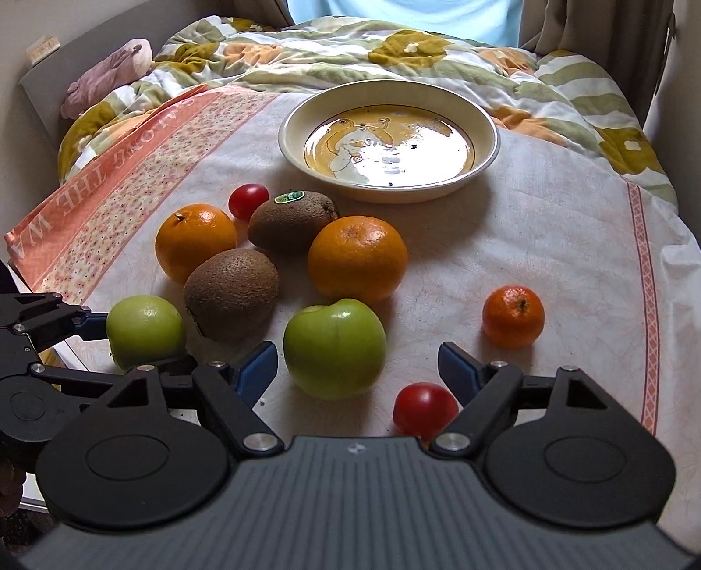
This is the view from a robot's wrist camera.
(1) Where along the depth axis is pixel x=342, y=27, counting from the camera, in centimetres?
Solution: 100.8 centimetres or so.
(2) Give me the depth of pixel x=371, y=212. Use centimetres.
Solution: That's 25.3 centimetres.
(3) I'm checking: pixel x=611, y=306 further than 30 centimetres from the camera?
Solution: nope
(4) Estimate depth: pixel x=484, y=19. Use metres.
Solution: Its depth is about 1.026 metres.
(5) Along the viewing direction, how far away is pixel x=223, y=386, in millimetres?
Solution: Approximately 78 millimetres.
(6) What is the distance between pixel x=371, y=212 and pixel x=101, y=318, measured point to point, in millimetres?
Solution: approx 214 millimetres
